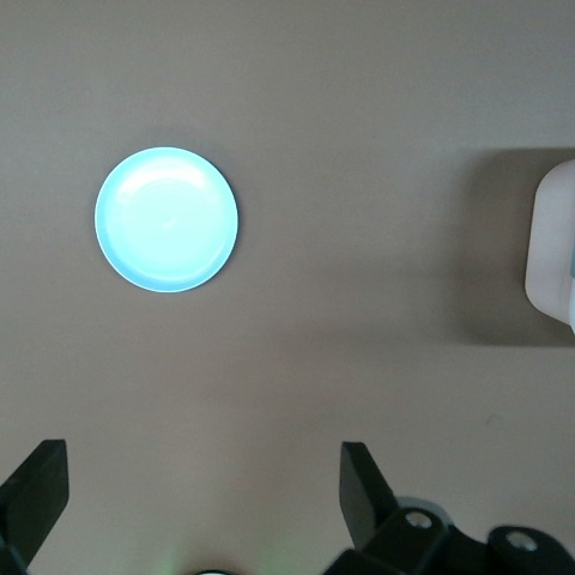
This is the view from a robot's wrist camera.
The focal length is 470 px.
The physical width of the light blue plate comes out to 0.186 metres.
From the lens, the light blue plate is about 0.608 metres away.
